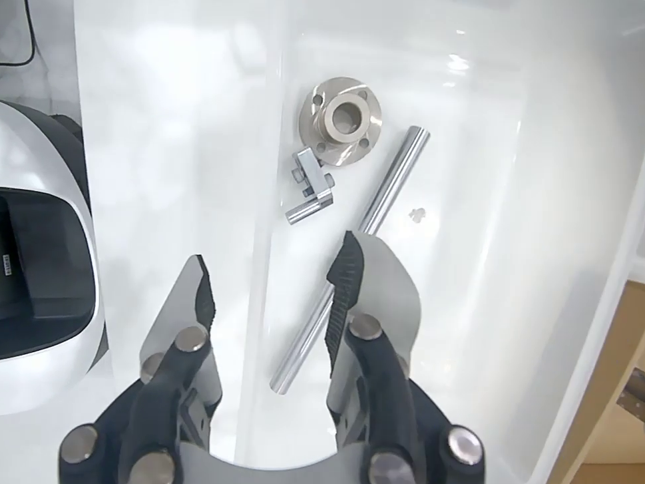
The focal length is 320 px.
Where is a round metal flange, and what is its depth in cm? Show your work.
Location: (339, 122)
Edges: (311, 91), (370, 150)
Span in pixels = √((370 - 311)² + (150 - 91)²) = 83 px
True span ≈ 5.5 cm
Depth = focal length × true span / span in pixels = 320 × 5.5 / 83 = 21.2 cm
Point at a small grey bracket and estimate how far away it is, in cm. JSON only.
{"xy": [307, 173], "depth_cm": 21.5}
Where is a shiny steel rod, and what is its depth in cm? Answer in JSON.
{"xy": [417, 139], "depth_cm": 22.4}
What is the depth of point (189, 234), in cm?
23.6
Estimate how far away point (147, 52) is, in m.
0.203
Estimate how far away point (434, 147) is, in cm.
23.3
